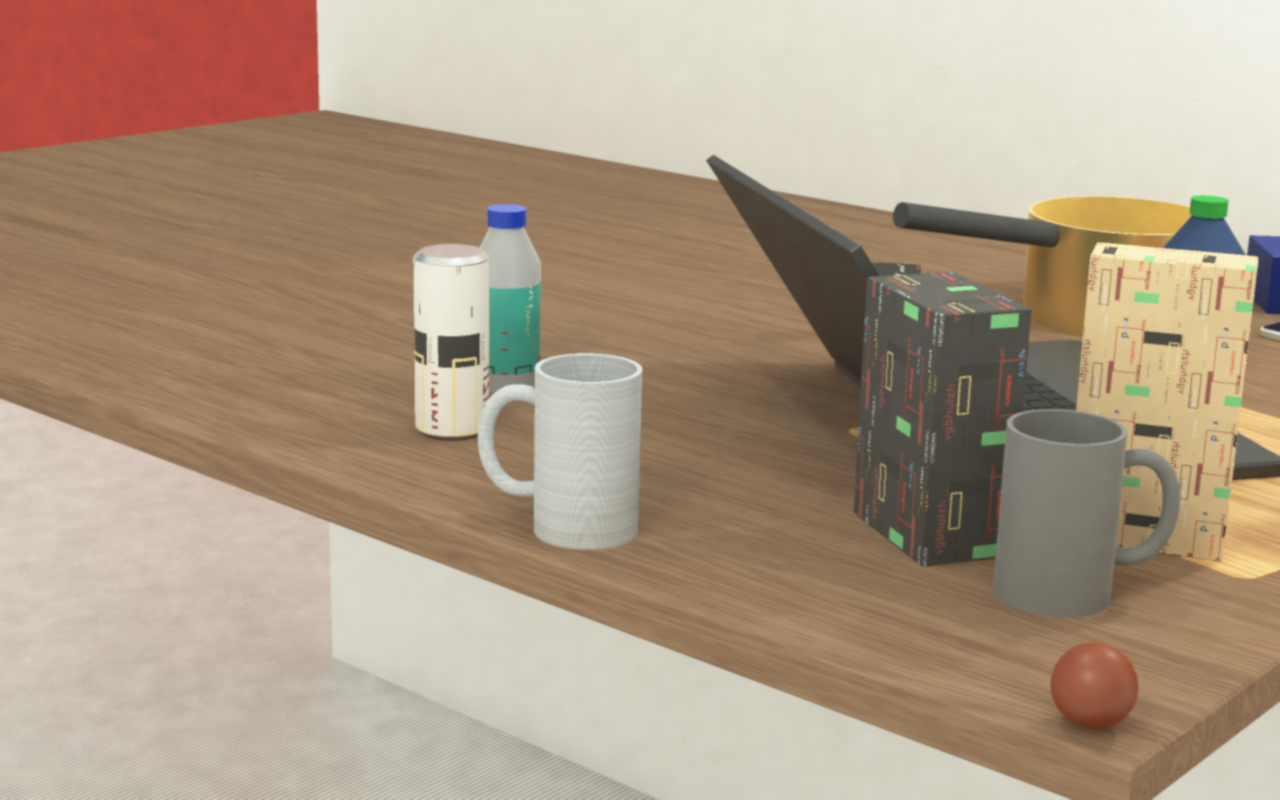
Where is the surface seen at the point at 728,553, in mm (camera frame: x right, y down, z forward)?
(55, 95, 1220)

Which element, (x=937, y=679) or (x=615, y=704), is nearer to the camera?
(x=937, y=679)

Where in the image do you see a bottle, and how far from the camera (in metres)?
(512, 298), 1.509 metres

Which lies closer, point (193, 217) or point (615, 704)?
point (193, 217)

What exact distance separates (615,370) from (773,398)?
313mm

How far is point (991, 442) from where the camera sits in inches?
47.10

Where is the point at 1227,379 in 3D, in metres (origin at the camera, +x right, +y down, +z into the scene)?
(0.354, -0.012, 1.193)

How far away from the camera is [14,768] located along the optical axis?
272.9 cm

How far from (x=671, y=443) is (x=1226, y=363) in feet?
1.337

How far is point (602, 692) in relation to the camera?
2717mm

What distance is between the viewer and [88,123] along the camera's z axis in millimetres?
5650

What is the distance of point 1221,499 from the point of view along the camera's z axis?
121.4 centimetres

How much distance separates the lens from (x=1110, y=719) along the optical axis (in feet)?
3.226

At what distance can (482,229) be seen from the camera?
2098 mm

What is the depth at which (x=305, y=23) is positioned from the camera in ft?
16.795

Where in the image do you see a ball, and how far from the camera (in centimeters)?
(1094, 686), 97.8 centimeters

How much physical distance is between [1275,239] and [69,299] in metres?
1.123

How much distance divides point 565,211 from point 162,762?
3.535 feet

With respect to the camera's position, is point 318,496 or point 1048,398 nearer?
point 318,496
